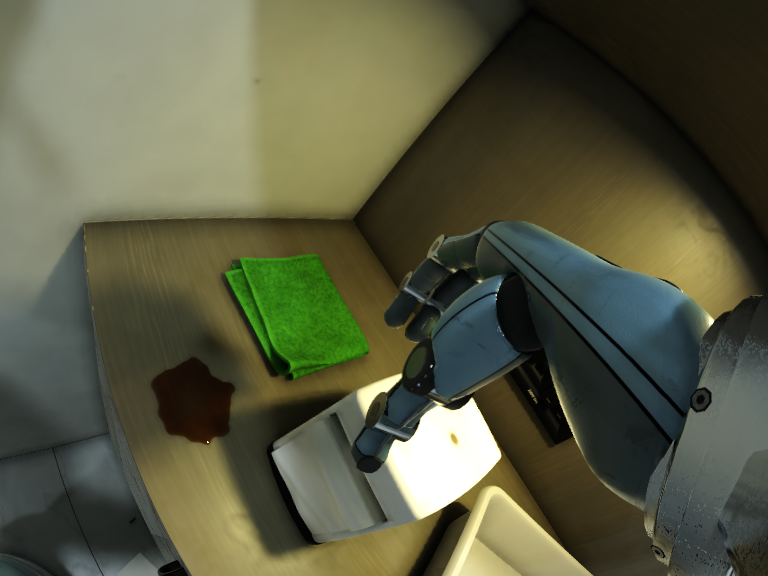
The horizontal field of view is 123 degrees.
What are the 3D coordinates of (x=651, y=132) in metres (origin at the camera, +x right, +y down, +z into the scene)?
(0.329, -0.192, 0.327)

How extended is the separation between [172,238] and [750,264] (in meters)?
0.704

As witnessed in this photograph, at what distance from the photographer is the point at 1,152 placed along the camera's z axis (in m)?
0.178

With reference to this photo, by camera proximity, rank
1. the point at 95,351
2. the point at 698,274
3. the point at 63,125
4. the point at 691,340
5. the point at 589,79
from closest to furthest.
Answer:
the point at 691,340 < the point at 63,125 < the point at 698,274 < the point at 589,79 < the point at 95,351

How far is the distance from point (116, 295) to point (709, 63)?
0.562 m

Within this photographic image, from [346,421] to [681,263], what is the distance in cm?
41.3

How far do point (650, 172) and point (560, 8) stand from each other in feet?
0.750

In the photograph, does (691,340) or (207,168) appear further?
(207,168)

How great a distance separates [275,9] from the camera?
0.254 meters

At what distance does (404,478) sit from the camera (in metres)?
0.213

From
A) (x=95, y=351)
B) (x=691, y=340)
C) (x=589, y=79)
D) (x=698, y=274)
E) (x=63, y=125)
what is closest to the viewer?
(x=691, y=340)

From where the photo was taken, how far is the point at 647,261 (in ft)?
1.168

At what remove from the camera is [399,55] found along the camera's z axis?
381 millimetres

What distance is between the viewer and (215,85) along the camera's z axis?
0.957ft

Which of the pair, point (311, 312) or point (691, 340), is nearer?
point (691, 340)

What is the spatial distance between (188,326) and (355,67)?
1.138 ft

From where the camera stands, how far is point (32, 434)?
21.79 inches

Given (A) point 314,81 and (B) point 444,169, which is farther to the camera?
(B) point 444,169

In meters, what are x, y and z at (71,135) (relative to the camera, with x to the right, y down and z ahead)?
(-0.297, -0.145, 0.227)

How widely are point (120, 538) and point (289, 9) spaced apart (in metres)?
1.254

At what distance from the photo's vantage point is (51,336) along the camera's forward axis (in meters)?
0.400

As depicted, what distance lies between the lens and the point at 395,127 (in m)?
0.501

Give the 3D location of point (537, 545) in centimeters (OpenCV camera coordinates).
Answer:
(19.3, 32.3, 34.0)
